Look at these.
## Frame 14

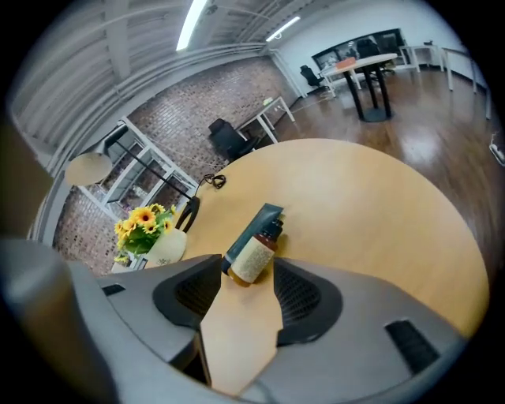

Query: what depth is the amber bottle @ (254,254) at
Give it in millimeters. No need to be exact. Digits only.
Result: 111
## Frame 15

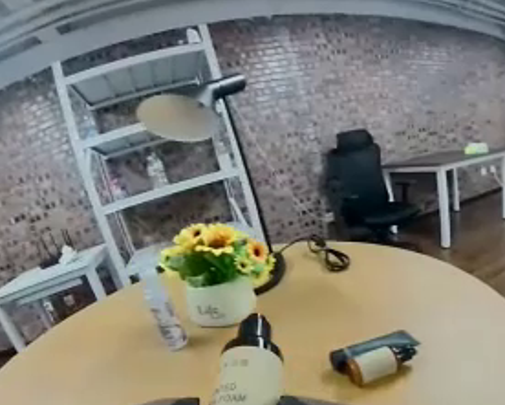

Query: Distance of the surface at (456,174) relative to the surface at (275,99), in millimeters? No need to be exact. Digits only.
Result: 2369
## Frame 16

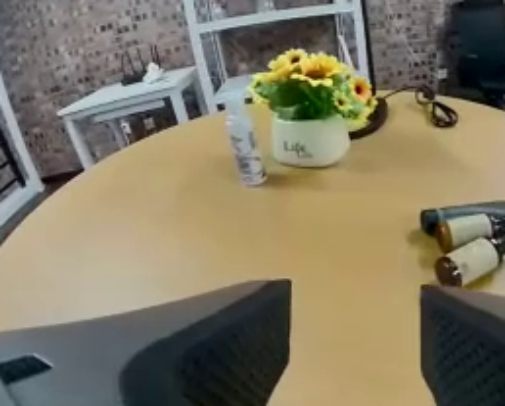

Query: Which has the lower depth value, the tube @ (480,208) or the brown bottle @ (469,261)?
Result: brown bottle
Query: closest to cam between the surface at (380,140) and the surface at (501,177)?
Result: surface at (501,177)
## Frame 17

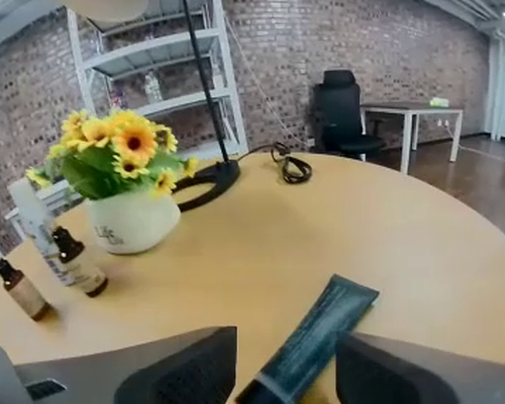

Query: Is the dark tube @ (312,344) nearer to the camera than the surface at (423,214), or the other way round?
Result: dark tube @ (312,344)
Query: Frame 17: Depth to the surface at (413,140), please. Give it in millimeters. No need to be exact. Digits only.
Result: 2616
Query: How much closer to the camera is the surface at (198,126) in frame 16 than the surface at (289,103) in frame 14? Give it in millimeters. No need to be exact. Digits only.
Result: 2832
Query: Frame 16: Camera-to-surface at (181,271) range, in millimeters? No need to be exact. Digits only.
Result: 353
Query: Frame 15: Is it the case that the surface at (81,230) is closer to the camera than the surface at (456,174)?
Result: Yes
